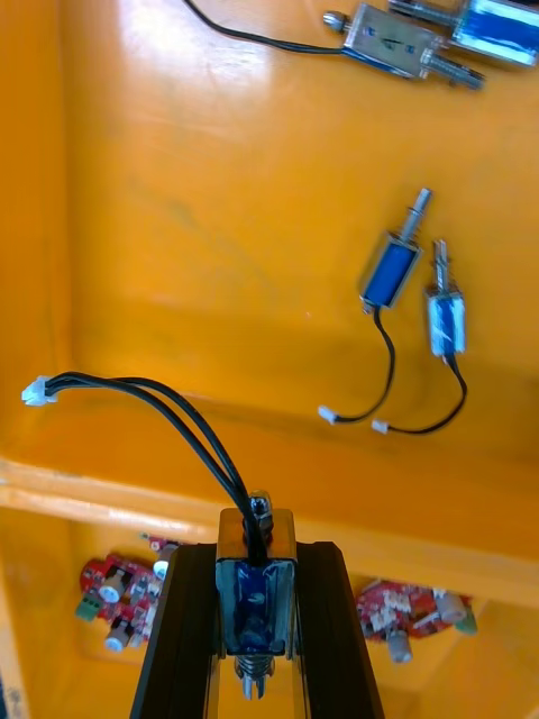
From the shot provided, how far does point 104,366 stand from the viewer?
0.242 meters

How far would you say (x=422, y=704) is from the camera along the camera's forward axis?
0.368 m

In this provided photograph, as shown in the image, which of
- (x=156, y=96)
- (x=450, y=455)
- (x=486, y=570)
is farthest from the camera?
(x=450, y=455)

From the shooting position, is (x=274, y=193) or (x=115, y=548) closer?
(x=274, y=193)

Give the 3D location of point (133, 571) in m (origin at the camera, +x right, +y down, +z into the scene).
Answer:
(-0.090, 0.160, 0.315)

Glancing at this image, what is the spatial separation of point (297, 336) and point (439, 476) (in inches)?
4.11

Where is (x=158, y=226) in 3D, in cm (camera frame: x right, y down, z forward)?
(-4.6, -5.6, 20.1)

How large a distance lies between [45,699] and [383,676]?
0.908 feet

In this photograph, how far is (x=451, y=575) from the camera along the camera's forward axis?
20.1 cm

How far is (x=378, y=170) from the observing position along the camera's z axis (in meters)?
0.181

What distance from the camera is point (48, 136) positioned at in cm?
18.0

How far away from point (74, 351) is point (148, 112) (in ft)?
0.415

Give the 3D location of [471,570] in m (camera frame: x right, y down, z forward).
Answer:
(0.096, 0.100, 0.198)

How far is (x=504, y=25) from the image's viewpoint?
14.5 cm

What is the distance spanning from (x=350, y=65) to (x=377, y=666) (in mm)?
424

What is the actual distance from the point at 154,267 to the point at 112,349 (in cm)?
5.4

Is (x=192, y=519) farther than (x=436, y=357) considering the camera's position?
No

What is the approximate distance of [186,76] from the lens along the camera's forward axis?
17.1cm

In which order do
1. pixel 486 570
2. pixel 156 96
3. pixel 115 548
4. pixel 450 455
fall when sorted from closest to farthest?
pixel 156 96 < pixel 486 570 < pixel 450 455 < pixel 115 548

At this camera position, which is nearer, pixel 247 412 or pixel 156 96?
pixel 156 96

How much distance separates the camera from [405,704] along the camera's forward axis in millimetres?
385

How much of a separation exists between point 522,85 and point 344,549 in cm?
20.2

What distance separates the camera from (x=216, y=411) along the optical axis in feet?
0.793
